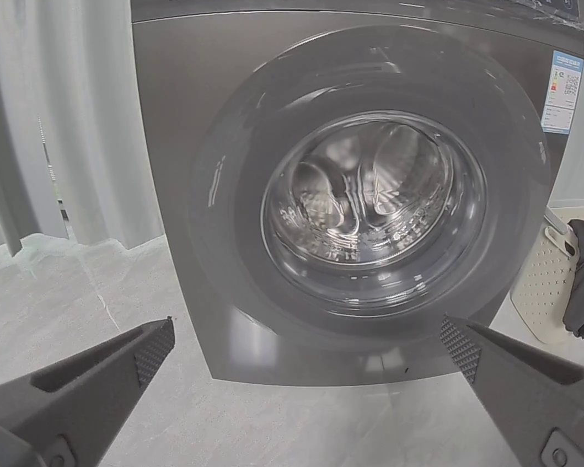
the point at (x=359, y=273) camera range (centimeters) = 48.4
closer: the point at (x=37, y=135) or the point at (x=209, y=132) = point at (x=209, y=132)
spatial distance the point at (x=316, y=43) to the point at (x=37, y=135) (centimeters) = 114.2
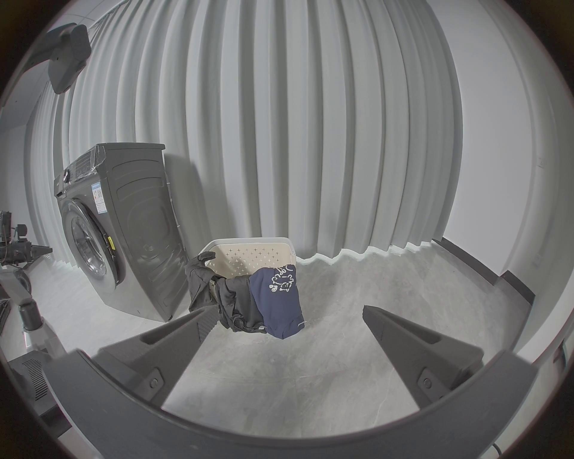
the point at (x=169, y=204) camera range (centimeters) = 71.3
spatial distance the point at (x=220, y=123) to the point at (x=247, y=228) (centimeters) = 67.8
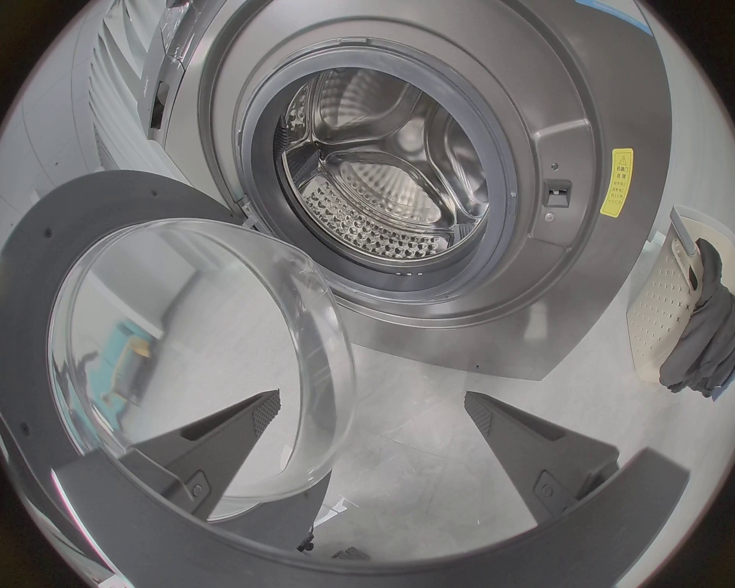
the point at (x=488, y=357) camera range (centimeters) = 34.2
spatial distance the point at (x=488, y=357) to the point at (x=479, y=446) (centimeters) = 22.5
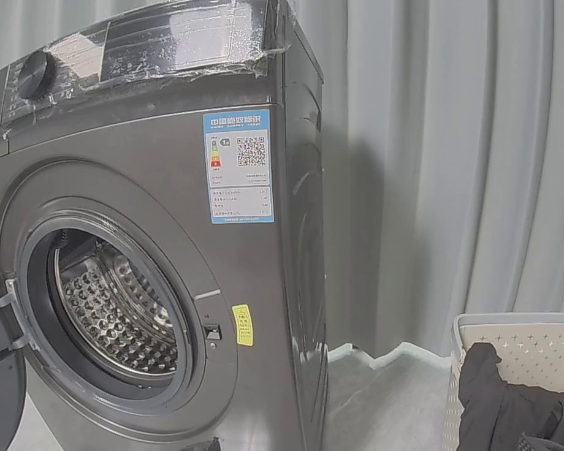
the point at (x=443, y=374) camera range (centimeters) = 84.3
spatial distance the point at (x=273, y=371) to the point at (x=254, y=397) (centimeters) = 5.8
